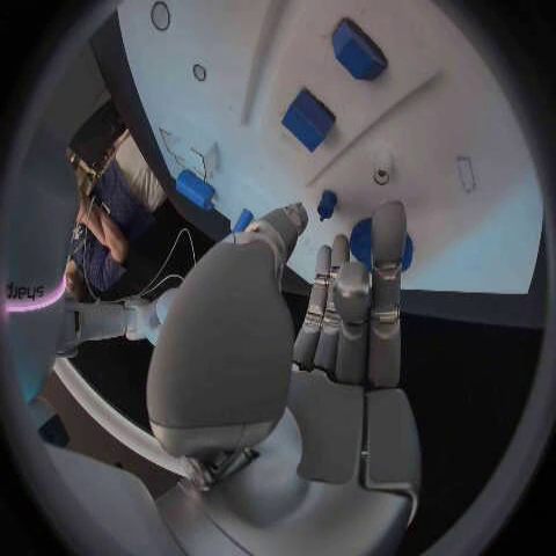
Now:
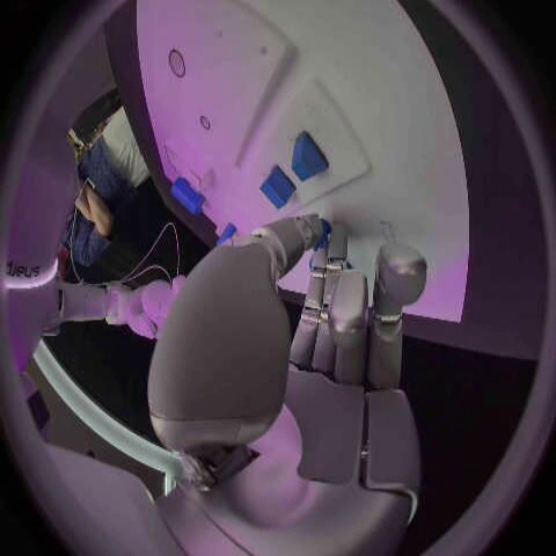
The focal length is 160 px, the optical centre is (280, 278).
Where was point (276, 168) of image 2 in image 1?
[303, 92]
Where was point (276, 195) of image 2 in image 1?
[308, 123]
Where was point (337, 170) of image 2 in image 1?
[398, 73]
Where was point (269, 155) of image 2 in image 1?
[290, 79]
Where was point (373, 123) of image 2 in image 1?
out of view
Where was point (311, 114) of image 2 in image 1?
out of view
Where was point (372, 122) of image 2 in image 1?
out of view
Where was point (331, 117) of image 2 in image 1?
out of view
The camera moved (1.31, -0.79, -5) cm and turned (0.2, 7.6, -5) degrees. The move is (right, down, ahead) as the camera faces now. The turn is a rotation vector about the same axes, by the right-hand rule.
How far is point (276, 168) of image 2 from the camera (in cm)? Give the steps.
Match in image 1: (303, 92)
Lens distortion: too large to triangulate
Estimated depth ≈ 11.2 cm
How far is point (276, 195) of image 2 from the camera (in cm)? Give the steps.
Match in image 1: (308, 123)
Lens distortion: too large to triangulate
Estimated depth ≈ 11.3 cm
